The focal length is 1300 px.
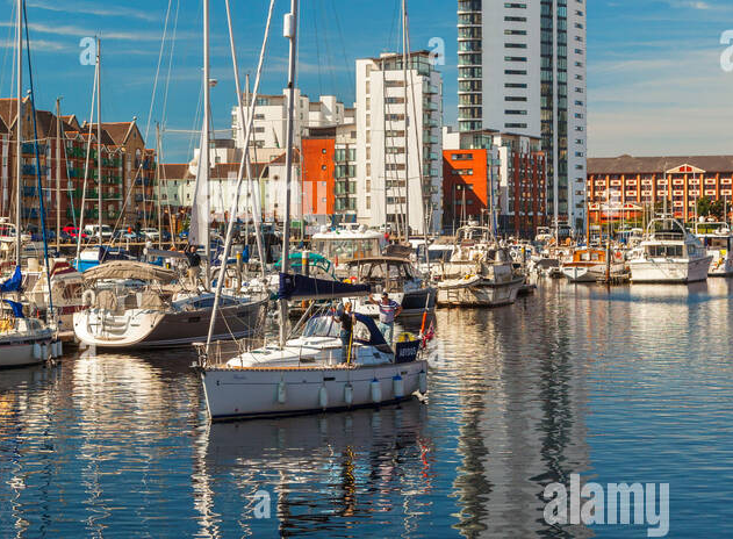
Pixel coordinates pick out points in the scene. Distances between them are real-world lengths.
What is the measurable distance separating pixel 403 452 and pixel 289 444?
3.18m

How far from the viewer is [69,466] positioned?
1312 inches

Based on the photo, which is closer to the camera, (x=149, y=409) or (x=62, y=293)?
(x=149, y=409)

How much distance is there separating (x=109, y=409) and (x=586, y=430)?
15.6m

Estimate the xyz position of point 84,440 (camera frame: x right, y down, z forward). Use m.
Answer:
(-8.18, 4.97, 37.17)

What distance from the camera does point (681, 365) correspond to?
196ft

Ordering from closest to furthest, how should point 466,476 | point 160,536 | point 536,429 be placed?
point 160,536
point 466,476
point 536,429

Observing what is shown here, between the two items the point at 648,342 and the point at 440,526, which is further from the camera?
the point at 648,342

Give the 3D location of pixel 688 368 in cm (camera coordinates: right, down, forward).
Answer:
(1400, 434, 5812)

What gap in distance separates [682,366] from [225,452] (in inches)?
1177

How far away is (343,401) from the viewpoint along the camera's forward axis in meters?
40.9

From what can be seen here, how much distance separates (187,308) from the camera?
206 ft

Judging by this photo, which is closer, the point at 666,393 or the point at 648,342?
the point at 666,393

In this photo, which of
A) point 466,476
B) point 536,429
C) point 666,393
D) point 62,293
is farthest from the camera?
point 62,293

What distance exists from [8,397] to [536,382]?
21110mm

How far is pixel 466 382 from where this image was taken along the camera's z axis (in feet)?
174

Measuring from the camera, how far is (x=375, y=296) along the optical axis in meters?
58.0

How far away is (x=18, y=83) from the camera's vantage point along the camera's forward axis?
6570 cm

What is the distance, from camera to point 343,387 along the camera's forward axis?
40666mm

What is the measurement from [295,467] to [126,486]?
460 cm

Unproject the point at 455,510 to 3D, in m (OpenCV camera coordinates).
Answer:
(1.96, 5.35, 29.09)

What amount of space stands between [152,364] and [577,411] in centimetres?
2011

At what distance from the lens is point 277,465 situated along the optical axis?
3347 centimetres
